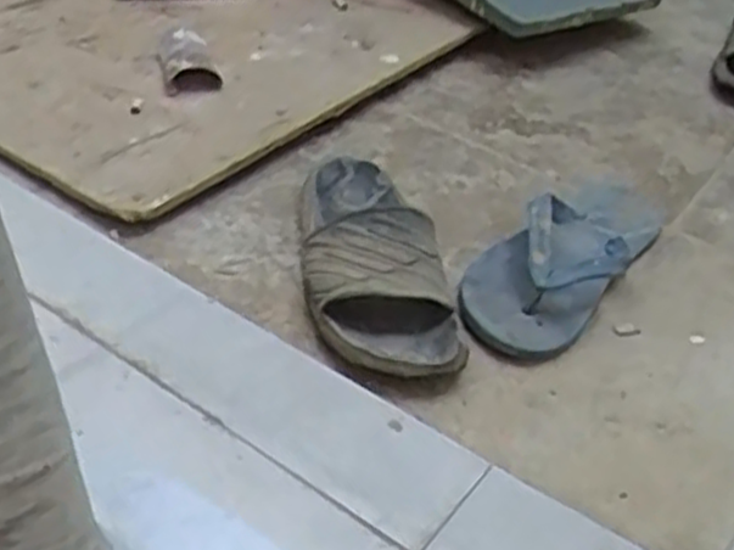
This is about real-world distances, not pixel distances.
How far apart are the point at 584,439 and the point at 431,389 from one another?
0.375 feet

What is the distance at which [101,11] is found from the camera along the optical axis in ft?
3.509

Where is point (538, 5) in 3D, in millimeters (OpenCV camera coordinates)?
(207, -324, 1103)

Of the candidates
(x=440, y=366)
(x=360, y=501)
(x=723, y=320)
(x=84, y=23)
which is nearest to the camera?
(x=360, y=501)

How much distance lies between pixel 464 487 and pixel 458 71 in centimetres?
63.5

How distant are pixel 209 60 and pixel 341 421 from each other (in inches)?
20.47

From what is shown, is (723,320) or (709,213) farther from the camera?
(709,213)

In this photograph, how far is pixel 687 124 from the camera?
1.024 metres

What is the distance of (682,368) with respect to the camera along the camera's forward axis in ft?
2.348

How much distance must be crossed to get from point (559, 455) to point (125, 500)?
291mm

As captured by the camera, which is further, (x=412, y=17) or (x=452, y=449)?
(x=412, y=17)

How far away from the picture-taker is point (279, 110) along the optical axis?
906 mm

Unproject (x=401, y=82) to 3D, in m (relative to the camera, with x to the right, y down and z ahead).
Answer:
(0.037, -0.211, 1.005)

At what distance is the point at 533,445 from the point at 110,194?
407mm

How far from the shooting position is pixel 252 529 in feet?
1.679

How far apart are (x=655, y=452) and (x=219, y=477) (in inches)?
12.18

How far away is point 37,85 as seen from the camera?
3.056 feet

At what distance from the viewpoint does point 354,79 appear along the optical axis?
99.6cm

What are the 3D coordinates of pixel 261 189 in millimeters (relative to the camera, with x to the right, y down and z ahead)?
(-97, -78, 841)

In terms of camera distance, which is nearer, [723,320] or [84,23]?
[723,320]

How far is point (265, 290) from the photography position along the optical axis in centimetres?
74.3

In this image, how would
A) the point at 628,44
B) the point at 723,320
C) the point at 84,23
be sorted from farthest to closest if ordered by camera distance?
the point at 628,44 → the point at 84,23 → the point at 723,320

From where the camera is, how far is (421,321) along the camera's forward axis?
0.697 m
